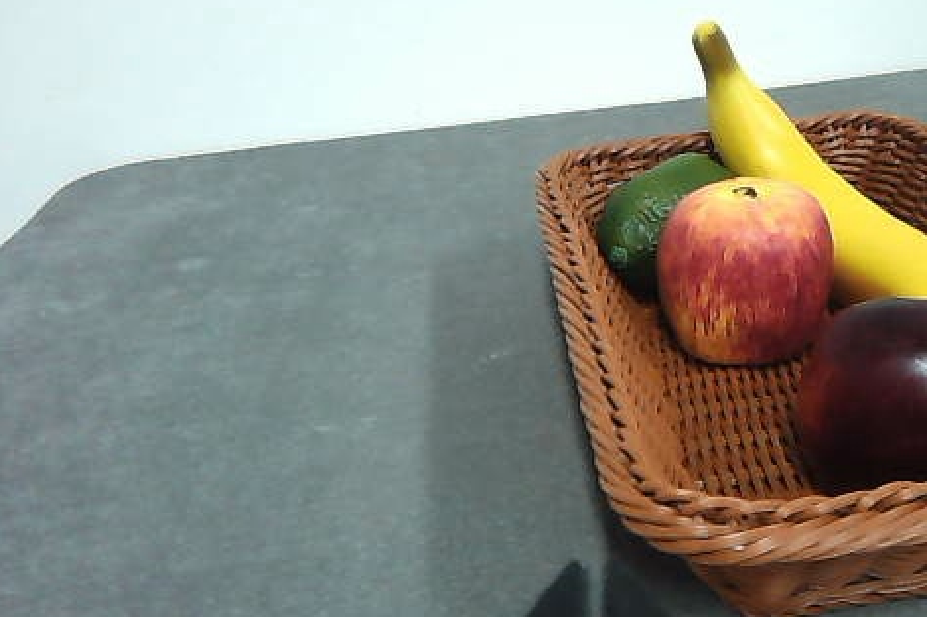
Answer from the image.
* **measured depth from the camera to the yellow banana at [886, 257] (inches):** 13.9
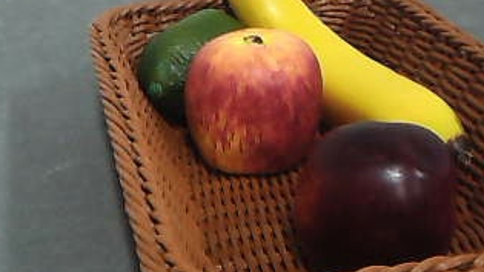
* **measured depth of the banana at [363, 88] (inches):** 14.0
